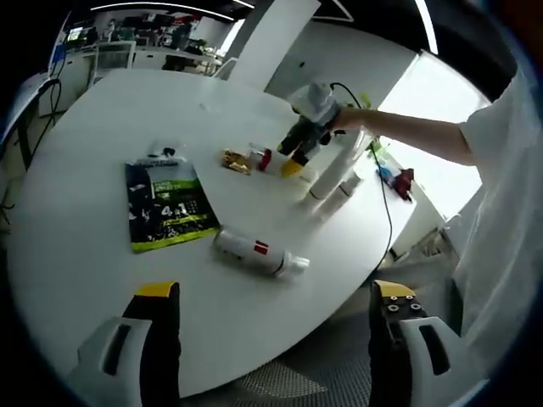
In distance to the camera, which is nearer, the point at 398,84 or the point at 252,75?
the point at 398,84

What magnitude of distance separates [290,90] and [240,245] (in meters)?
3.572

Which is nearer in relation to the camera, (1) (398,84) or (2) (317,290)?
(2) (317,290)

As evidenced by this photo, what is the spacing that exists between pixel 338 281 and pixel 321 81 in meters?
3.243

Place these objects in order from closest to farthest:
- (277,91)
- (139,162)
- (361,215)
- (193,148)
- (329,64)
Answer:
(139,162), (193,148), (361,215), (329,64), (277,91)

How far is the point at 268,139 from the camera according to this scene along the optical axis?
0.502 m

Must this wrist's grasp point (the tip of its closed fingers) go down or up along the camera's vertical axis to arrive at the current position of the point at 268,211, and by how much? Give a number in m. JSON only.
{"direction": "up", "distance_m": 0.038}

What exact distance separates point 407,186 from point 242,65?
106.39 inches

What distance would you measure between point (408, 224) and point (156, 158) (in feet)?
8.596

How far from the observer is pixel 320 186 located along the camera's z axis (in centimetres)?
32.0

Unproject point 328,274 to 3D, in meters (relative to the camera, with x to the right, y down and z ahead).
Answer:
(0.085, 0.112, 0.262)

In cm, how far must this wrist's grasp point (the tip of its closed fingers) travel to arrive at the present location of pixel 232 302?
8.3

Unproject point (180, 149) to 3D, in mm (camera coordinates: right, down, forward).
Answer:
(-176, -100, 290)

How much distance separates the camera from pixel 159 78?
514mm

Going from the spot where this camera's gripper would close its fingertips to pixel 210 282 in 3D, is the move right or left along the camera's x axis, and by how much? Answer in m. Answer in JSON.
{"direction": "left", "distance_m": 0.067}

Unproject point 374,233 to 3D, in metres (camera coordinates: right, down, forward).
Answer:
(0.272, 0.082, 0.436)

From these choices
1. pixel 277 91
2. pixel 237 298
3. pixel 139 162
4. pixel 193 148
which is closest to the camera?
pixel 237 298

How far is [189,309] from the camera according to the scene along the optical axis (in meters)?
0.141

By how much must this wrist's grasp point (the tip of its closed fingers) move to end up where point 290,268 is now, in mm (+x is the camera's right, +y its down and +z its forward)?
(21, 28, 85)

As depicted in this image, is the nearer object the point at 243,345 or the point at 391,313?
the point at 391,313

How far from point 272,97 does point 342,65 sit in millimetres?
2229

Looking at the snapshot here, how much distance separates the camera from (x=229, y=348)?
0.130m

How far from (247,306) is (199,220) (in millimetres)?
121

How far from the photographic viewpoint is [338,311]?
0.720ft

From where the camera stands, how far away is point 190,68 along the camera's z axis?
2.385m

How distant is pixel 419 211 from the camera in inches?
70.65

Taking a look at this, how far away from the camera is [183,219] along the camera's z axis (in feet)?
0.673
